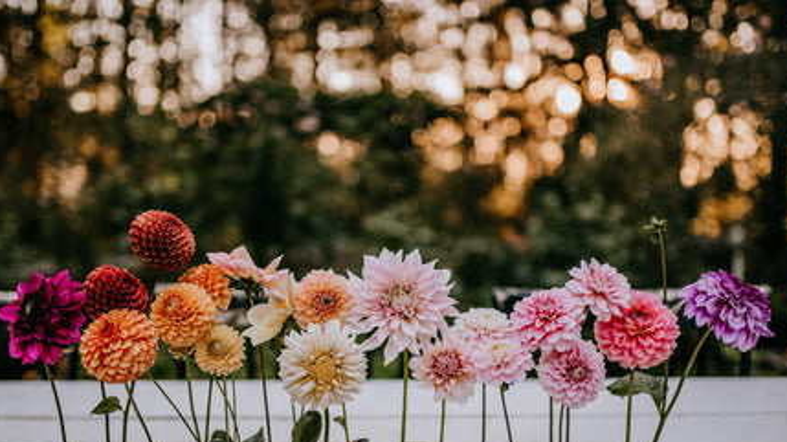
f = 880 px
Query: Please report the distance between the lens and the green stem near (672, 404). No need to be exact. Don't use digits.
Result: One thousand fifty-six millimetres.
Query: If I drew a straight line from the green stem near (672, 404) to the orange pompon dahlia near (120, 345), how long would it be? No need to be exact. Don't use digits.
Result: Six hundred forty-seven millimetres.
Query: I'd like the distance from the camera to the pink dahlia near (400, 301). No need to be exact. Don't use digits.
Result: One thousand six millimetres.
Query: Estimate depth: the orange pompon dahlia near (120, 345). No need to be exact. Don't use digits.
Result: Nine hundred seventy-six millimetres.
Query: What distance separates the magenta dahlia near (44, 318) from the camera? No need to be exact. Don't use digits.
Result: Nine hundred ninety-one millimetres.
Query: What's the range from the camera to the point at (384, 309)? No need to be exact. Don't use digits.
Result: One thousand twelve millimetres.
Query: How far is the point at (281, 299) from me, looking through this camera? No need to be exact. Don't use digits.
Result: One thousand fifty-four millimetres.
